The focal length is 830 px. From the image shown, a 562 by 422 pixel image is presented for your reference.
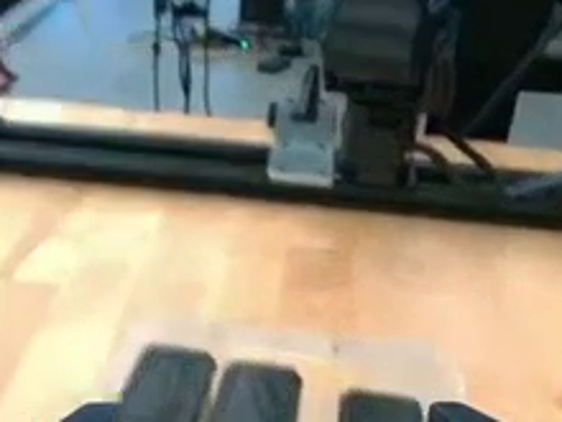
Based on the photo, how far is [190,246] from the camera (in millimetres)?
586

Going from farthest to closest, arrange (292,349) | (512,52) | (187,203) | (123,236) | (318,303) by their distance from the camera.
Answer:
(512,52), (187,203), (123,236), (318,303), (292,349)

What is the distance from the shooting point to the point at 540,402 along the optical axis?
46.1 centimetres

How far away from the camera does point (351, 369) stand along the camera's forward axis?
471mm

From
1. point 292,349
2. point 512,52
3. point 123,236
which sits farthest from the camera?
point 512,52

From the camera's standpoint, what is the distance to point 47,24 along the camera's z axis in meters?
3.875

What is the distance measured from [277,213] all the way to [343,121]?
87 mm

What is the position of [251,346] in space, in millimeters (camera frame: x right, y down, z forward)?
(-18, 80, 482)

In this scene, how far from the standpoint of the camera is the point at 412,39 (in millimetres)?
592

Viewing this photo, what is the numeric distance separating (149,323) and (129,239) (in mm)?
108

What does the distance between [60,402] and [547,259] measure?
0.369 m

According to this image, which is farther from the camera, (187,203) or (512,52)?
(512,52)

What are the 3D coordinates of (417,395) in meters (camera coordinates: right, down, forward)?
(0.074, 0.101, 0.457)

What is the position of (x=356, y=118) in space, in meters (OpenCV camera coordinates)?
(0.055, -0.068, 0.647)

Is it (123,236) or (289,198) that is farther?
(289,198)

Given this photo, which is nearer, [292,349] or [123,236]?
[292,349]

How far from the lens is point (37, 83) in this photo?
3.143 meters

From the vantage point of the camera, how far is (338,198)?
66.0 centimetres

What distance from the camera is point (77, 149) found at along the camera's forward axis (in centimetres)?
69.4

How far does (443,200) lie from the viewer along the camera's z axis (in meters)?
0.658

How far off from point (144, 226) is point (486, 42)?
496 millimetres

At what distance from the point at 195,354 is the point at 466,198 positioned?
383mm

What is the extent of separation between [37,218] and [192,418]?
35.3 cm
